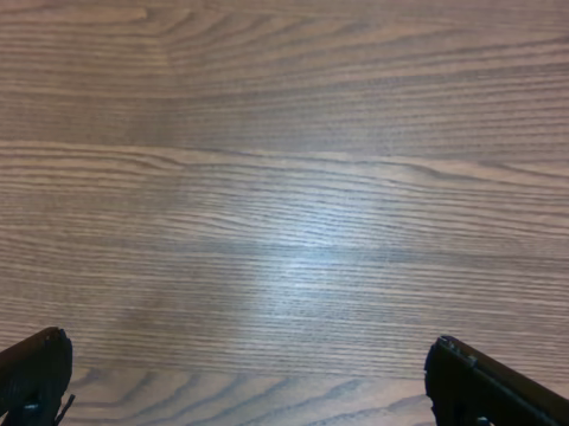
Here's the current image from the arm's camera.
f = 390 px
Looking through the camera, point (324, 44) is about 32.1 cm away.
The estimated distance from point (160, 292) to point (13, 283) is 10.4 cm.
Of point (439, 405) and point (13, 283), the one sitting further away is point (13, 283).
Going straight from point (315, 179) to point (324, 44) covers 11.7 cm.
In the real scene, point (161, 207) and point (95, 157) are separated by 6.4 cm, point to point.
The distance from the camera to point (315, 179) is 29.5 cm.
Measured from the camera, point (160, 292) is 26.4 cm away.
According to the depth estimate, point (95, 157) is 27.8 cm from the camera.
